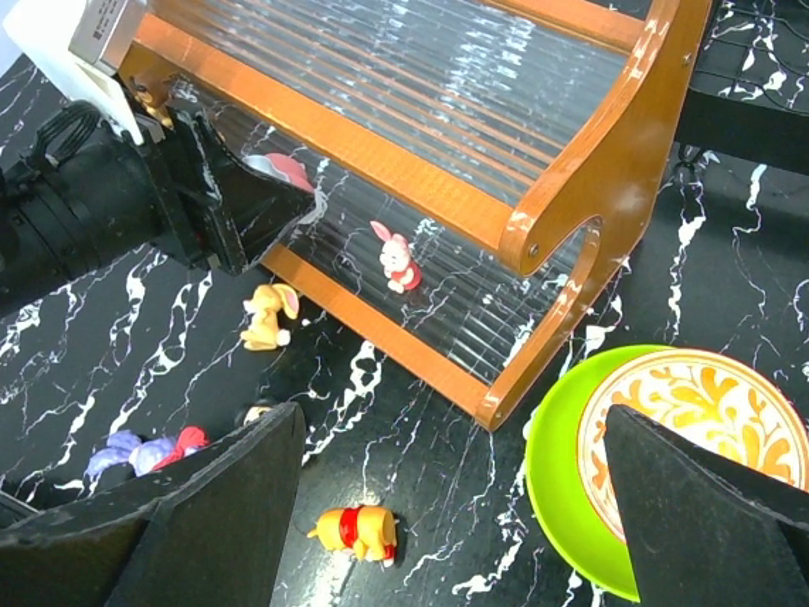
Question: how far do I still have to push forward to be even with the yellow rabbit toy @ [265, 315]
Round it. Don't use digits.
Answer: Nineteen centimetres

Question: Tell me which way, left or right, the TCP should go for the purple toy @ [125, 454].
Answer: Left

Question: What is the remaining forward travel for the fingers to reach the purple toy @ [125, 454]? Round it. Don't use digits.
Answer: Ten centimetres

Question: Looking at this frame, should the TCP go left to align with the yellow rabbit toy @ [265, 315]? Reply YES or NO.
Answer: YES

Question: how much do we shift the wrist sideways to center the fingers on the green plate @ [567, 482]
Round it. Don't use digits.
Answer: Right seven centimetres

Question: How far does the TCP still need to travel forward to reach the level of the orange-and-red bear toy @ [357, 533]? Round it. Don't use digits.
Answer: Four centimetres

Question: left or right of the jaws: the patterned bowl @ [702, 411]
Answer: Right

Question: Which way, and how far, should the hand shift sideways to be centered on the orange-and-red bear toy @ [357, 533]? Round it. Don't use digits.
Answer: Left six centimetres

